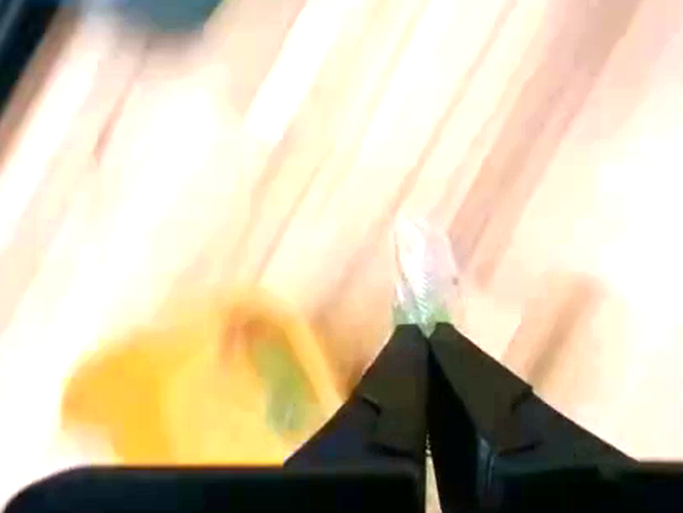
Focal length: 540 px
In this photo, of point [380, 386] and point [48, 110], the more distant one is point [48, 110].
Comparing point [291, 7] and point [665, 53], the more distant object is point [291, 7].
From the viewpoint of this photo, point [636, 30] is 22.4cm away.
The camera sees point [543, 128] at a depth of 22.9cm.
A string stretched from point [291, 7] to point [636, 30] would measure 15.9cm.
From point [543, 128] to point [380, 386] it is 18.9cm.
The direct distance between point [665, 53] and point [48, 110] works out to 30.5cm.
